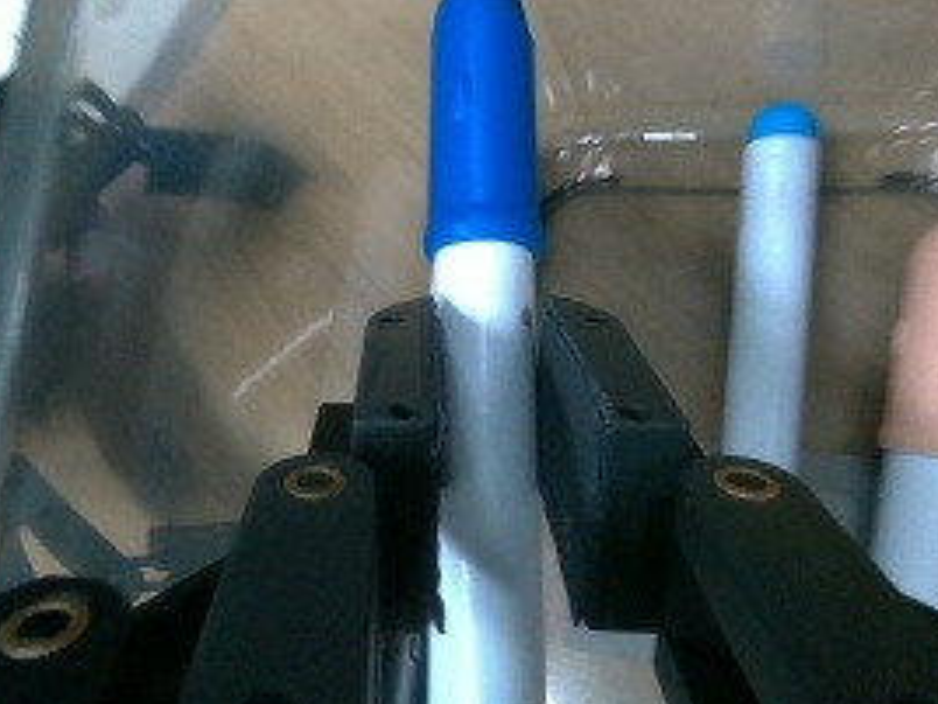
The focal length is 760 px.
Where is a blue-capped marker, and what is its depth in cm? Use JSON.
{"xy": [782, 155], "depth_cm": 16.7}
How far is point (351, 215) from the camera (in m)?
0.220
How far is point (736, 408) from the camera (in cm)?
15.8
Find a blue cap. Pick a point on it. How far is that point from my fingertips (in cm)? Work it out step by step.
Where the fingertips would meet: pixel (472, 376), depth ≈ 11.2 cm
Blue cap: pixel (481, 110), depth ≈ 11.5 cm
Forward = object depth - fingertip depth = 11.5 - 11.2 = 0.3 cm
Right of the fingertips ≈ 0.2 cm
Down from the fingertips ≈ -4.0 cm
Total distance = √(forward² + right² + down²) = √(0.3² + 0.2² + (-4.0)²) = 4.0 cm
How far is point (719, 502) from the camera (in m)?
0.070
